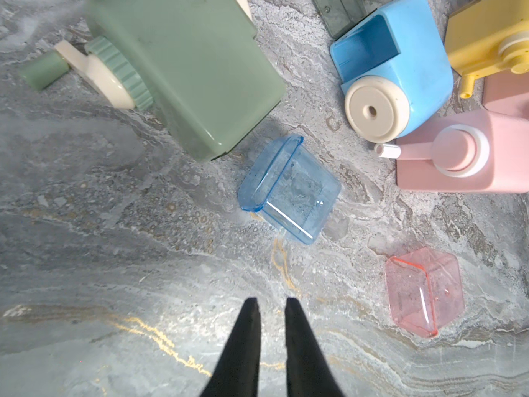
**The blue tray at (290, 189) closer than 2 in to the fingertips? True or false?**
false

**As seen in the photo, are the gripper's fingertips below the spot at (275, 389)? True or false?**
false

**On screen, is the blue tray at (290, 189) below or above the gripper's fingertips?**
above

